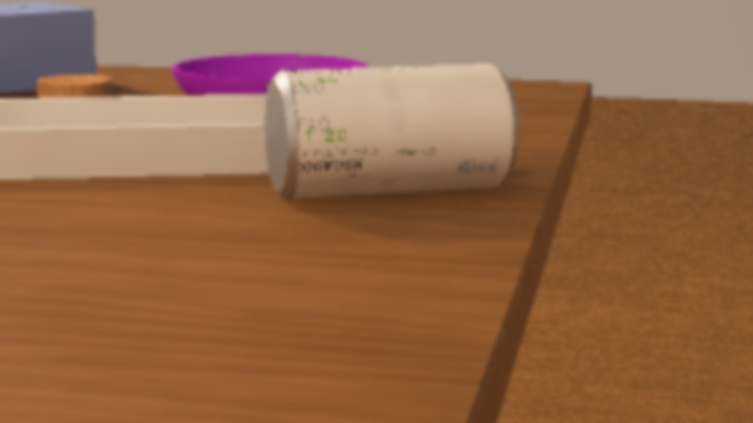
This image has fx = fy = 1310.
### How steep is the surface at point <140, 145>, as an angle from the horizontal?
90 deg

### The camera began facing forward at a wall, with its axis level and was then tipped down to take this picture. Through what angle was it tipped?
14 deg

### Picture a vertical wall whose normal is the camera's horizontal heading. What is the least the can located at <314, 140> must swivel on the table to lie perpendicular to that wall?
74 deg

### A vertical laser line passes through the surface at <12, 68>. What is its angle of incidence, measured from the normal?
90 deg

